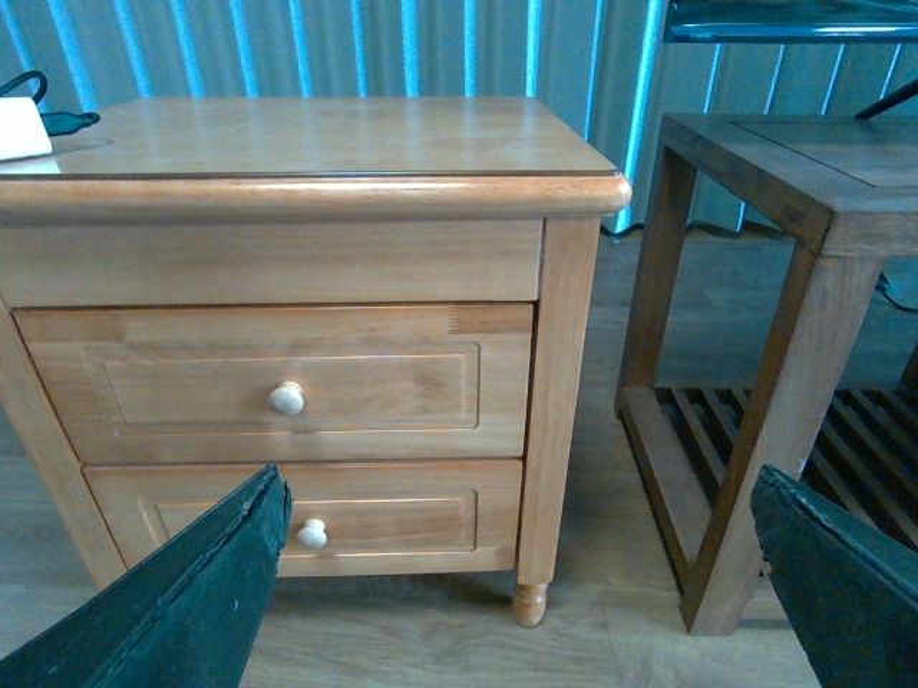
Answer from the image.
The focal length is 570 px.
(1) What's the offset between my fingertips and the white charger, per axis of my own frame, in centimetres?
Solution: 29.7cm to the left, 0.5cm up and 31.7cm forward
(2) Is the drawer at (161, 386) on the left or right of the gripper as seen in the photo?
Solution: left
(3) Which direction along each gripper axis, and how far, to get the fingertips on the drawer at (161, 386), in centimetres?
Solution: 23.8cm to the left, 17.2cm down and 28.7cm forward
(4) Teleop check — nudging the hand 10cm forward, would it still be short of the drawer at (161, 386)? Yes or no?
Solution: yes
